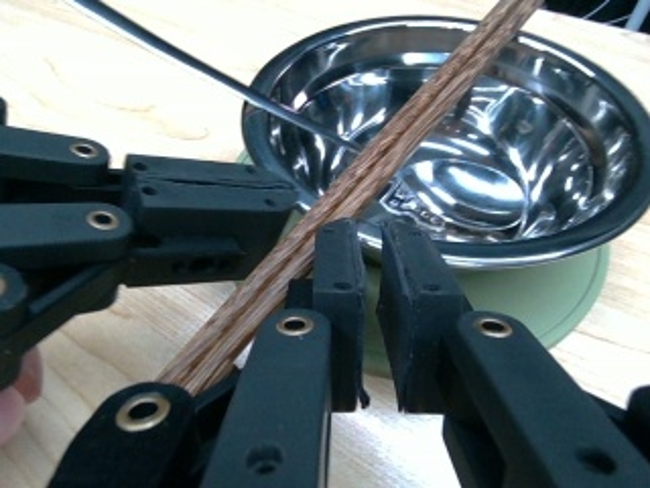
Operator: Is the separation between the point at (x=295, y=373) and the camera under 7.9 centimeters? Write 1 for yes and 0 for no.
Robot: 1
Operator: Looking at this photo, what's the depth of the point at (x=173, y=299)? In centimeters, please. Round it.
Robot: 16 centimeters
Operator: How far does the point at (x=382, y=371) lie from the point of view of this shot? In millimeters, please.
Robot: 142 millimeters
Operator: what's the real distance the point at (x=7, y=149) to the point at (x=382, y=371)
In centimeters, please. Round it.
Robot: 11 centimeters
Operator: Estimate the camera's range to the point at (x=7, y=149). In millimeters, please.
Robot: 89 millimeters
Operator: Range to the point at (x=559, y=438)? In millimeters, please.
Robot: 48 millimeters
